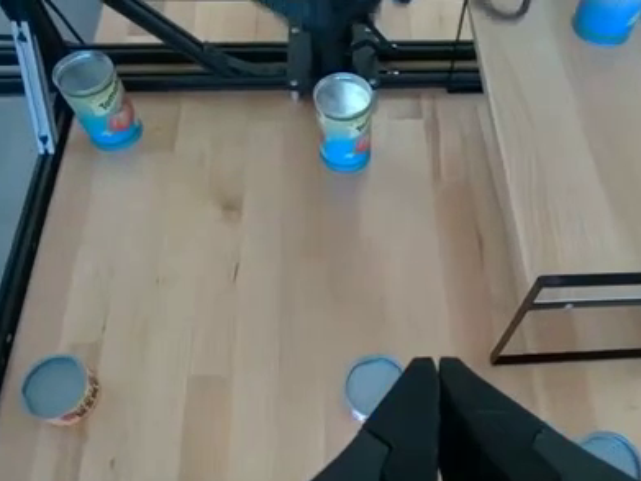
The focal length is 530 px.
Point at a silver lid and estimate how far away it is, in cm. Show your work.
Pixel: (343, 92)
Opposite edges: (313, 96), (372, 96)
Size in pixels = 372 - 313 = 59 px
Physical size: about 6.8 cm
Depth = focal length * physical size / size in pixels = 530 * 6.8 / 59 = 61.1 cm
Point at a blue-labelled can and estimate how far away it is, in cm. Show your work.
Pixel: (86, 76)
Opposite edges: (76, 114), (122, 85)
Size in pixels = sqrt((122 - 76)^2 + (114 - 85)^2) = 54 px
Physical size: about 6.4 cm
Depth = focal length * physical size / size in pixels = 530 * 6.4 / 54 = 62.8 cm
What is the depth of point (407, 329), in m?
0.589
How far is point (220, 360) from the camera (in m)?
0.563
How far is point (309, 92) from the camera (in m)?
0.734
